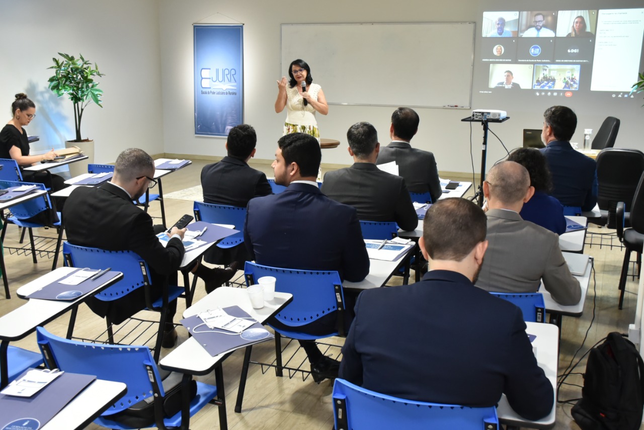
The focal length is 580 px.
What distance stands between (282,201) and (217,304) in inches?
23.4

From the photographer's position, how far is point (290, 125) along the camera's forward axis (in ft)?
22.6

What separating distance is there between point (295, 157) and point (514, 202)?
1.06 meters

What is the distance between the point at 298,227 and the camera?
269cm

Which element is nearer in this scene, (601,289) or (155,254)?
(155,254)

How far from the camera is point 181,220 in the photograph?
11.2 feet

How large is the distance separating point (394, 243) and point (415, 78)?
6494 millimetres

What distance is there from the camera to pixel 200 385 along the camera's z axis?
229 cm

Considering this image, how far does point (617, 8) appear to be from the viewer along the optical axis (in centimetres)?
793

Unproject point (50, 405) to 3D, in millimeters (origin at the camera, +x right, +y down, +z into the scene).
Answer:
(-741, 520, 1567)

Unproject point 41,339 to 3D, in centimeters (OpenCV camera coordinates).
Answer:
(-95, 42, 195)

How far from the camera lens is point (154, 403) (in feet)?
6.50

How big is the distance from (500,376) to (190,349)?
41.2 inches

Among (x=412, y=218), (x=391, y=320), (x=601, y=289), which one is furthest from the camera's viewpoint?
(x=601, y=289)

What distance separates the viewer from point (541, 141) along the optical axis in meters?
6.66

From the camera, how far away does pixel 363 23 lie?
30.4ft

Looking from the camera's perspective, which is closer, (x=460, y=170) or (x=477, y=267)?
(x=477, y=267)

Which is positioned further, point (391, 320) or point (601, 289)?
point (601, 289)

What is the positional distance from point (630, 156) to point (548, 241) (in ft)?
10.2

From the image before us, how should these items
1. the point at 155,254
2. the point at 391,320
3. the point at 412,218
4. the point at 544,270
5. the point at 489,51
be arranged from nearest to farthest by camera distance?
the point at 391,320
the point at 544,270
the point at 155,254
the point at 412,218
the point at 489,51

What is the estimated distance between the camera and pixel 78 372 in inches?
78.0

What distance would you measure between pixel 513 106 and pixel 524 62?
661 mm

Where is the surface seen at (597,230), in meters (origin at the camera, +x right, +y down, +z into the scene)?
(3.12, 0.17, 6.50)
